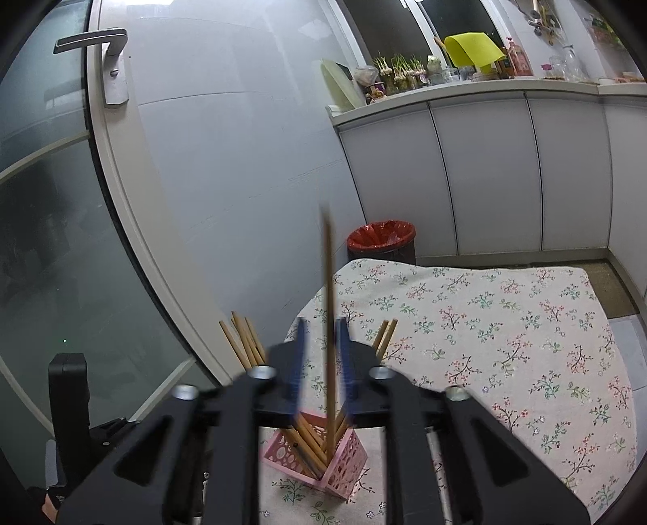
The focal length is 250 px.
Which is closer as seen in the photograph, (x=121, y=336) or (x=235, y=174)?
(x=121, y=336)

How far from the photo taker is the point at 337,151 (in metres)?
0.934

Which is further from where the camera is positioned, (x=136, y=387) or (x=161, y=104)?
(x=161, y=104)

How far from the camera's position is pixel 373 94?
1.197m

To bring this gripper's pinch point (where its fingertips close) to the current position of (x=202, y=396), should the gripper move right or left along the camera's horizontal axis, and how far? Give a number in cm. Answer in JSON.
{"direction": "left", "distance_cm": 4.4}

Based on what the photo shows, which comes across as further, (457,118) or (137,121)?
(457,118)

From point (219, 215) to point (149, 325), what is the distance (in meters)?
0.299

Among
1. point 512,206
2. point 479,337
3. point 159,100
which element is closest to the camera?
point 479,337

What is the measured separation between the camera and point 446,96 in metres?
0.656

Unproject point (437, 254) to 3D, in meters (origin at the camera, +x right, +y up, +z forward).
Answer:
(0.497, 0.043, 1.009)

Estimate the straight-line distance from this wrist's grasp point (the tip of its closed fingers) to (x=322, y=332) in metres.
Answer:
0.344

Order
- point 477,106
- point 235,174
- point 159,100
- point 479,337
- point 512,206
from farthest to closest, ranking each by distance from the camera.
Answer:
point 512,206
point 477,106
point 235,174
point 159,100
point 479,337

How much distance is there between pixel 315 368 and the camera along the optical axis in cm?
39.8

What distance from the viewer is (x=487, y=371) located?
0.891ft

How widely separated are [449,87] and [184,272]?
95.7 cm

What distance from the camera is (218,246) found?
50.1 centimetres

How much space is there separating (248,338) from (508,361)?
347 millimetres

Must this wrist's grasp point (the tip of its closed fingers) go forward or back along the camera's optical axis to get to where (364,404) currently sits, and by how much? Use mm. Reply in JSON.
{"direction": "back", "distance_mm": 59}

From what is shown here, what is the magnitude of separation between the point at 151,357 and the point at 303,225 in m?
0.565

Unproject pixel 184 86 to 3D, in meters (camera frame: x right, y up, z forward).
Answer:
(-0.318, 0.406, 0.394)

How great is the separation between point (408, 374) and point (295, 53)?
1103 mm

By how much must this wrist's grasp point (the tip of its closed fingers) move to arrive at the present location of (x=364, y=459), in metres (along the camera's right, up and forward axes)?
(0.049, -0.199, 0.099)

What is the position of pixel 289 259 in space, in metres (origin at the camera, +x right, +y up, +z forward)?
(-0.094, 0.011, 0.689)

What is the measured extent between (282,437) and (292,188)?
0.640 metres

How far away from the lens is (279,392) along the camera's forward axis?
0.077m

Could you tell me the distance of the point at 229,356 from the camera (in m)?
0.361

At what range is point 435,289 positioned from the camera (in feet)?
1.541
